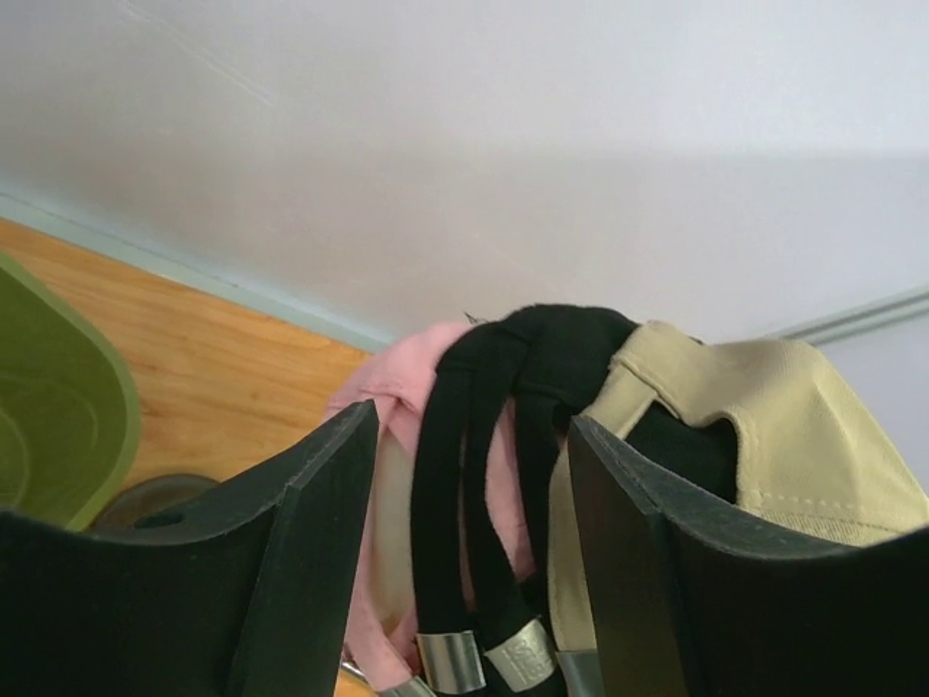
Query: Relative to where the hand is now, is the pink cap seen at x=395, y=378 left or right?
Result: Left.
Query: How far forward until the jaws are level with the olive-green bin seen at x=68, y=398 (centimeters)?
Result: Roughly 12.6 centimeters.
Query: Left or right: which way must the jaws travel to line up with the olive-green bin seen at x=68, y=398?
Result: Left.
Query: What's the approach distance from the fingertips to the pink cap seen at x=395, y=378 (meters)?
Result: Roughly 0.040 meters.
